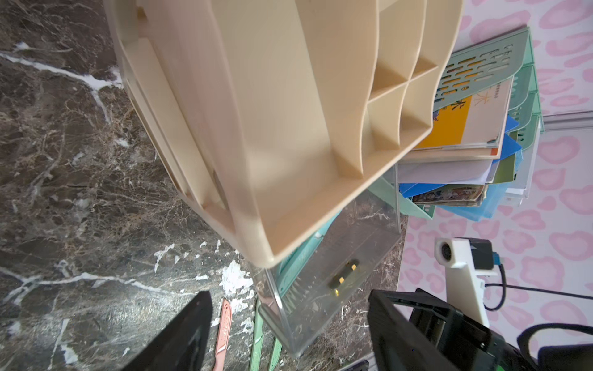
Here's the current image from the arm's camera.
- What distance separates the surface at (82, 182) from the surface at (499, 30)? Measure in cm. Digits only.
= 67.9
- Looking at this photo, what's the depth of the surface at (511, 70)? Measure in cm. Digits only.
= 34.0
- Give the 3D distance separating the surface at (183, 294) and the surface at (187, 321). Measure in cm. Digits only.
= 30.3
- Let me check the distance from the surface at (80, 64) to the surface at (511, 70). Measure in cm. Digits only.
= 61.7
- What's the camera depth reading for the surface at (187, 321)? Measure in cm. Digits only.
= 7.4
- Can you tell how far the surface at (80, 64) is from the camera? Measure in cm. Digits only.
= 23.8
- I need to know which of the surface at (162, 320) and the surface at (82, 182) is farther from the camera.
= surface at (162, 320)
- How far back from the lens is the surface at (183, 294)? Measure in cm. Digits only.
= 32.4
